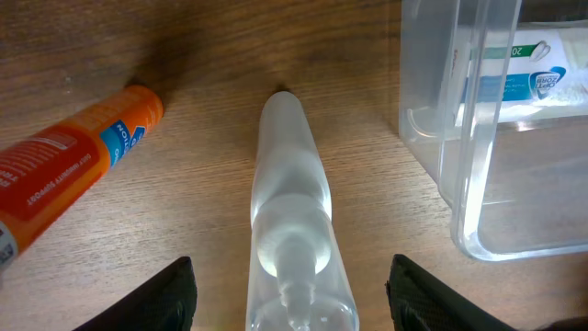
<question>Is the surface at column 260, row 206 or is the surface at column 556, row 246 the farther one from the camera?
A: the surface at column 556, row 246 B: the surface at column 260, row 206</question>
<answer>A</answer>
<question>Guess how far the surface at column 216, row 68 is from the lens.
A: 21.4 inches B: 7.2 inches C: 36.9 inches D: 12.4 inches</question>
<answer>B</answer>
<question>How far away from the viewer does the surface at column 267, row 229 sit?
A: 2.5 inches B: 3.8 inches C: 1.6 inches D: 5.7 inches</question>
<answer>B</answer>
